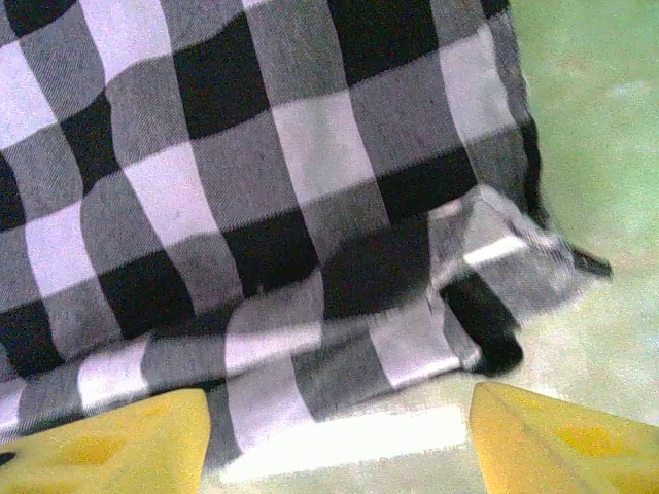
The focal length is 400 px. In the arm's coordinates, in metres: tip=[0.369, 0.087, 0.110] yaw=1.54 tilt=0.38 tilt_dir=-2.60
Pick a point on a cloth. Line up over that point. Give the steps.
Cloth: pixel (269, 206)
Going straight down, the gripper lands at: (375, 318)
Gap right in the picture: about -0.044 m
Gap up in the picture: about 0.046 m
Picture right, in the arm's axes = (cos(yaw), sin(yaw)) = (cos(1.54), sin(1.54)) = (0.031, 1.000)
Picture up, in the arm's axes = (-sin(yaw), cos(yaw)) = (-1.000, 0.031)
Move = gap right * picture right + gap up * picture up = -0.044 * (0.031, 1.000) + 0.046 * (-1.000, 0.031) = (-0.047, -0.043) m
Target = tip + move = (0.369, 0.087) + (-0.047, -0.043) = (0.322, 0.044) m
Length of the move = sqrt((-0.047)^2 + (-0.043)^2) = 0.064 m
Lined up to begin with (within 0.02 m)? 0.064 >= 0.02, so no
